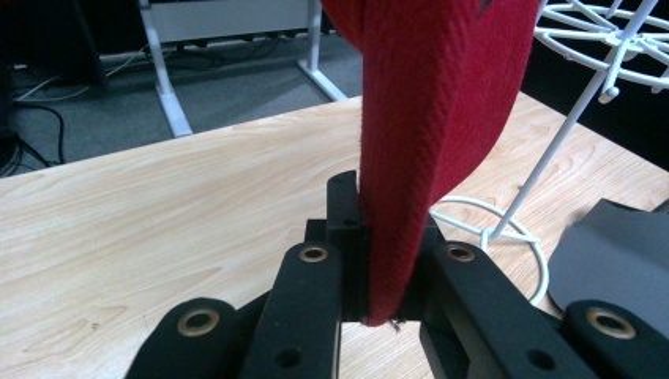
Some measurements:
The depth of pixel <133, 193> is 337 mm.
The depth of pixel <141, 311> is 253 mm.
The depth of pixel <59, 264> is 274 mm.
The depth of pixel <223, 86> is 1691 mm.
